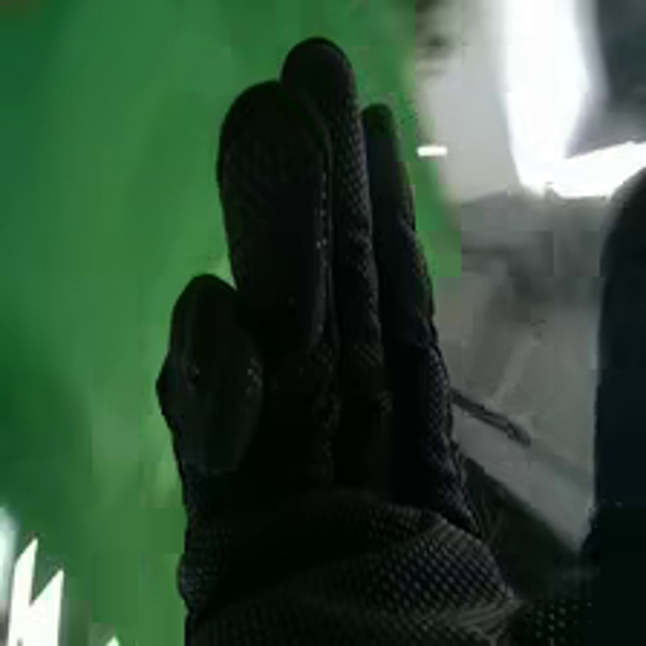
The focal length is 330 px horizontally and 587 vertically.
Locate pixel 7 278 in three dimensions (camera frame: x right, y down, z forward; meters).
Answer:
(-1.035, -0.077, 1.050)

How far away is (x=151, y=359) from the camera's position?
4.100 feet

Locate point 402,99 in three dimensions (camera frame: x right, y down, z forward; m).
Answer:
(0.333, -0.545, 1.423)

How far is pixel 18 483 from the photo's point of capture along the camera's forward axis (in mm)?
1085

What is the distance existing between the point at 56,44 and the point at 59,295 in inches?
18.08

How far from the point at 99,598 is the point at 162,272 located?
72.5cm

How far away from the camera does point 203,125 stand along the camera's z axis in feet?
3.972

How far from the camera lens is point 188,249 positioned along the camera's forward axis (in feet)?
4.108

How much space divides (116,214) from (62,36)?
0.338m

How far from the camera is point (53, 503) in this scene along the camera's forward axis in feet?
3.716

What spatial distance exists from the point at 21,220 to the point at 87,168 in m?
0.213

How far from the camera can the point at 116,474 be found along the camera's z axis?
4.020 ft

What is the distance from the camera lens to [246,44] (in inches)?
49.48

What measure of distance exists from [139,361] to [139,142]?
45.6cm

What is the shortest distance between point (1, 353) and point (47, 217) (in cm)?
28.3

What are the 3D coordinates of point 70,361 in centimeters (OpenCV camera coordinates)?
(-90.6, 8.2, 114.4)

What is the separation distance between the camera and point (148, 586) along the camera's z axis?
4.228ft

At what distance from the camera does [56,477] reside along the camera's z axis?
113.4cm
